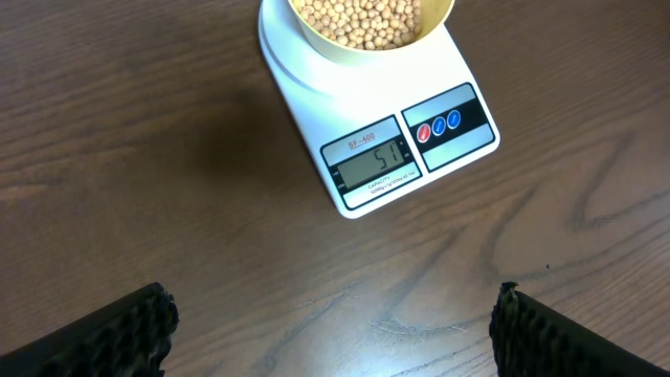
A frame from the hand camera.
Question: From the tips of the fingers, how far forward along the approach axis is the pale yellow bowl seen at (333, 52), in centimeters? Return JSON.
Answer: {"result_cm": 18.0}

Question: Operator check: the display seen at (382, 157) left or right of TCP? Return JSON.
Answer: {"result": "right"}

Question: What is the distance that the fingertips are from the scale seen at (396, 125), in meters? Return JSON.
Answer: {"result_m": 0.204}

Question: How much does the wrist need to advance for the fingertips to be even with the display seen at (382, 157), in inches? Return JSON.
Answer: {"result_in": 7.2}

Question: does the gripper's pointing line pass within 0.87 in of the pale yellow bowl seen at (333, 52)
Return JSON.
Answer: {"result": false}

